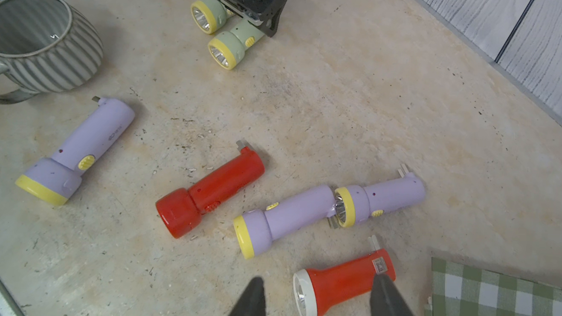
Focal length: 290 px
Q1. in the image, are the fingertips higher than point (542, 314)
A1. yes

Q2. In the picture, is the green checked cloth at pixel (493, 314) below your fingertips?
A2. yes

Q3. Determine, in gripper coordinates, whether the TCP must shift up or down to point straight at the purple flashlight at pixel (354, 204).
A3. down

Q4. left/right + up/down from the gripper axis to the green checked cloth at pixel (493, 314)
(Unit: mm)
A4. 204mm right, 261mm down

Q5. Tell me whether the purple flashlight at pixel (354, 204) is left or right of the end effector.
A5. right

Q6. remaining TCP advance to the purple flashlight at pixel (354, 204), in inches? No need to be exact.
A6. 8in

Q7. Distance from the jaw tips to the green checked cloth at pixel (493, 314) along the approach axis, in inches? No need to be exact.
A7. 6in

